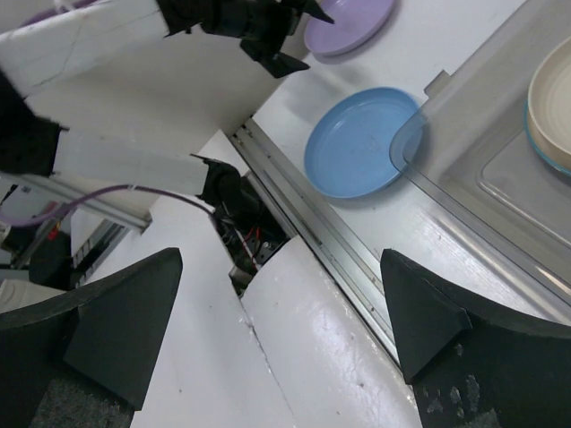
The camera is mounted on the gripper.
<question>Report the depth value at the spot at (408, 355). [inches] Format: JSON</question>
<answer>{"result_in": 4.4}</answer>
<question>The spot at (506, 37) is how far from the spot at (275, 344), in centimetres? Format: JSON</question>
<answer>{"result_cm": 48.7}</answer>
